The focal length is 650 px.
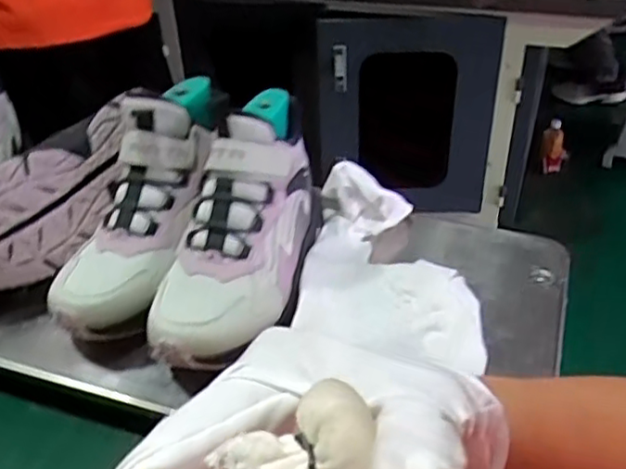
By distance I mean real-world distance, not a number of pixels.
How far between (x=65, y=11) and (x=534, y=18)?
0.97 metres

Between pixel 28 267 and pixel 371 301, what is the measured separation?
0.28 meters

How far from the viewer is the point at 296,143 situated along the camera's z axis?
541mm

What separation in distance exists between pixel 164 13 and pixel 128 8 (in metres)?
0.59

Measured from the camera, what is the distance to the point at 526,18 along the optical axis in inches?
57.50

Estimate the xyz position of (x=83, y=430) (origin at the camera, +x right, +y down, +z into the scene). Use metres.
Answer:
(-0.170, 0.146, 0.488)

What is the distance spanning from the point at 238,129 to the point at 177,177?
0.248 ft

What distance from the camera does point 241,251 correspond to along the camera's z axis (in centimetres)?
48.4

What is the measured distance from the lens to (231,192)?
485 mm

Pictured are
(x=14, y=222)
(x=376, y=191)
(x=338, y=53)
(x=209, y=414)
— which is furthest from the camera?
(x=338, y=53)

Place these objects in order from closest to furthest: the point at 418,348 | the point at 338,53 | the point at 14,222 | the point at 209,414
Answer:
the point at 209,414, the point at 418,348, the point at 14,222, the point at 338,53

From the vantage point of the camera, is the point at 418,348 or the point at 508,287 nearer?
the point at 418,348

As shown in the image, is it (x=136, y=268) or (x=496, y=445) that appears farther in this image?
(x=136, y=268)

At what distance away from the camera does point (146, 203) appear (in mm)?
512

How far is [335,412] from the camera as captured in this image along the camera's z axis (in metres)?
0.15

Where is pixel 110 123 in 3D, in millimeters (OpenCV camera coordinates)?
(-181, -99, 590)

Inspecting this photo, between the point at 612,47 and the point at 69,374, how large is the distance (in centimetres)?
264.5

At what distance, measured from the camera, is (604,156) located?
2.24 meters

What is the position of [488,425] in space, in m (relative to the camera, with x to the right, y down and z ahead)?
(0.059, 0.064, 0.219)

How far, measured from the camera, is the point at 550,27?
1.51 metres

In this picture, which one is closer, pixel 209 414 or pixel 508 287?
pixel 209 414

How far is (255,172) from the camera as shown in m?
0.49

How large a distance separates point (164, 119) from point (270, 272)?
14.4 centimetres
